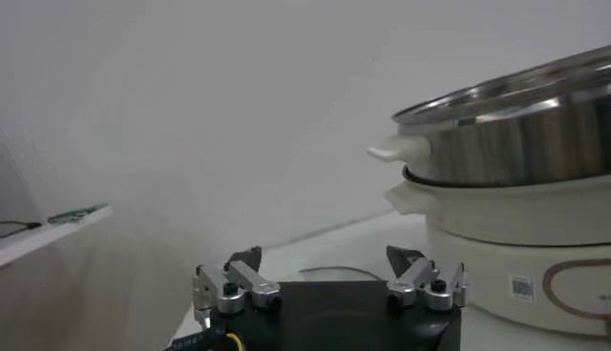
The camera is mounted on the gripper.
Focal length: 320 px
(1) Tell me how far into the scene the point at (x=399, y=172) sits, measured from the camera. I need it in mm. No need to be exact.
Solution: 681 millimetres
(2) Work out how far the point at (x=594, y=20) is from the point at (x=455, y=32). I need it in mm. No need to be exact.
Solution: 270 millimetres
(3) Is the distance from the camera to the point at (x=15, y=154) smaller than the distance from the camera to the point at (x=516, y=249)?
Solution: Nope
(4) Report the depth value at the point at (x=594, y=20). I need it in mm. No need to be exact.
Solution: 621 millimetres
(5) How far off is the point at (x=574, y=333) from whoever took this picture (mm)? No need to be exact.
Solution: 255 millimetres
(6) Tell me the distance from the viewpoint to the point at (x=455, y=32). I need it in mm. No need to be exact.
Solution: 628 millimetres
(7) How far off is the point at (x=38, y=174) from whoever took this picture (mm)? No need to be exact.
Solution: 685 millimetres
